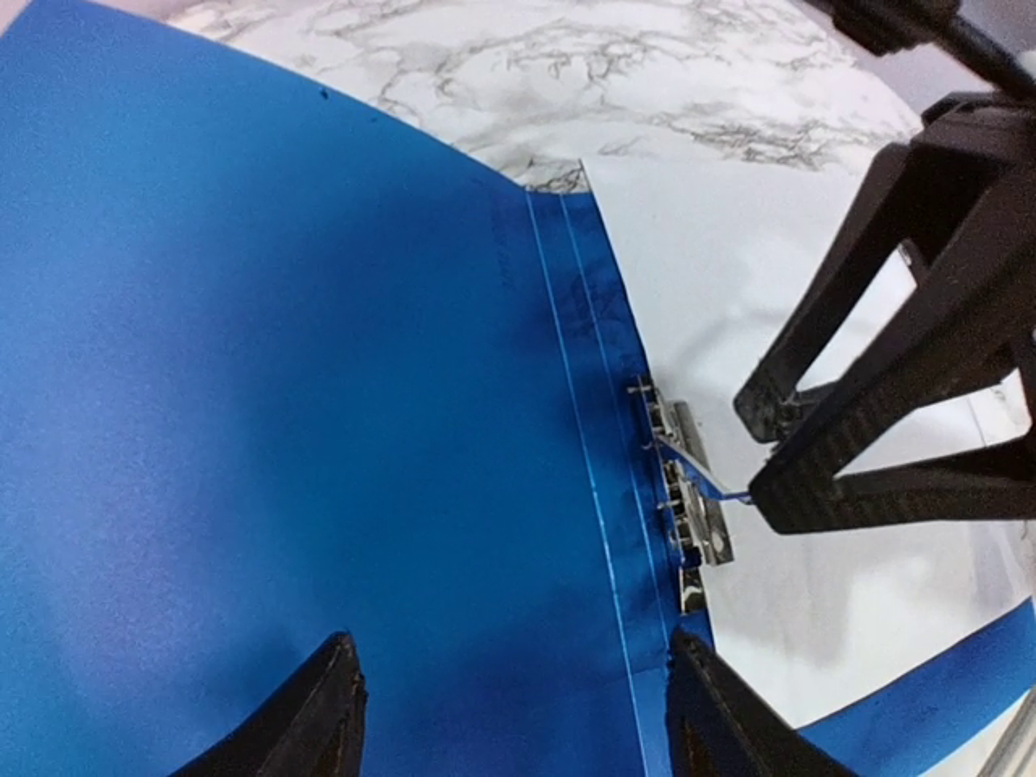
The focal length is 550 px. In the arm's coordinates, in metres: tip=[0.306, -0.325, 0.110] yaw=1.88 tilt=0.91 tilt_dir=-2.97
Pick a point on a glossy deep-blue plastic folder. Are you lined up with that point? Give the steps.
Glossy deep-blue plastic folder: at (386, 452)
Where the gripper would land if lowered straight down: (471, 652)
Offset right in the image ≈ -0.034 m
Offset up in the image ≈ 0.071 m
Image right, in the arm's axes = (cos(yaw), sin(yaw)) = (cos(1.88), sin(1.88)) = (-0.304, 0.953)
Image up, in the arm's axes = (-sin(yaw), cos(yaw)) = (-0.953, -0.304)
Move = offset right × image right + offset up × image up = -0.034 × (-0.304, 0.953) + 0.071 × (-0.953, -0.304) = (-0.057, -0.054) m
Target = tip + move = (0.306, -0.325) + (-0.057, -0.054) = (0.249, -0.379) m
Length of the move = √((-0.057)² + (-0.054)²) = 0.079 m
Lined up (within 0.02 m)? 0.079 ≥ 0.02, so no
